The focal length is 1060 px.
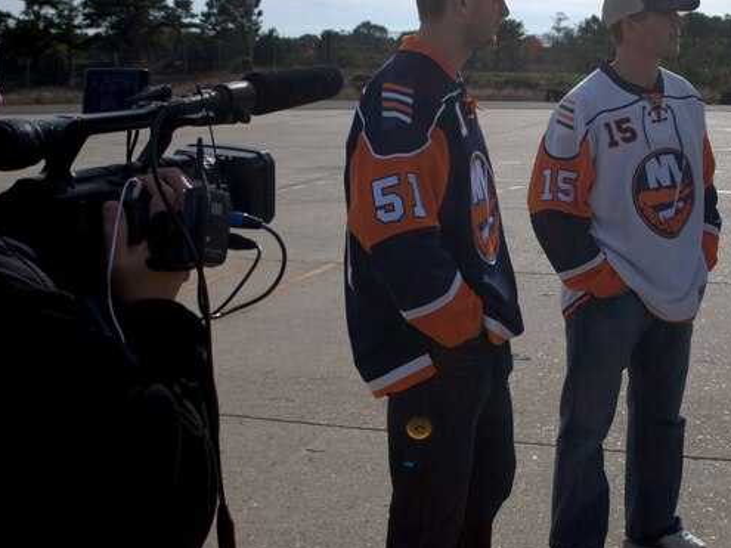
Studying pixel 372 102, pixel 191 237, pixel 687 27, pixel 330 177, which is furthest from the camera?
pixel 687 27

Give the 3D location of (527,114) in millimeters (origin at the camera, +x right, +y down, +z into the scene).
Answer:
(4838, -4743, 31730)

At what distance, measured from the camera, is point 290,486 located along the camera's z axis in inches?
169

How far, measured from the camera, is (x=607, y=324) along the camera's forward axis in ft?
11.4

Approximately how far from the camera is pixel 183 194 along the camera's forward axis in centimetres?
151

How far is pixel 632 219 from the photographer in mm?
3441

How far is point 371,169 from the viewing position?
104 inches

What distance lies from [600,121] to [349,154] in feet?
3.43

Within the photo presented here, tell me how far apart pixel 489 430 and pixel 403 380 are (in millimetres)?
427

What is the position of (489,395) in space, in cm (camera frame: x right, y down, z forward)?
(34, 33, 293)

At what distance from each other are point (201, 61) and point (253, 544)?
56.4 meters

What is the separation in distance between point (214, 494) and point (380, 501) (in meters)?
2.76

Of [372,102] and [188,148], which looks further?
[372,102]

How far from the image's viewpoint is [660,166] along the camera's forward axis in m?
3.46

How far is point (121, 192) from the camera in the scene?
1486 mm

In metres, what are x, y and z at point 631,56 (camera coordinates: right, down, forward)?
(0.88, -0.72, 3.52)

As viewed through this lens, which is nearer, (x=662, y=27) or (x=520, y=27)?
(x=662, y=27)

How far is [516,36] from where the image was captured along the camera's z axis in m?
59.9

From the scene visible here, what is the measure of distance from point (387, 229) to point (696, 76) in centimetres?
5193

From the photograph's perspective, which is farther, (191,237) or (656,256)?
(656,256)

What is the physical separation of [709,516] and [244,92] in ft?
9.38

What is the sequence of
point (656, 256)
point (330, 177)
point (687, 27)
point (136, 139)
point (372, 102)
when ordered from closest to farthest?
point (136, 139) < point (372, 102) < point (656, 256) < point (330, 177) < point (687, 27)

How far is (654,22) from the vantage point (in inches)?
137
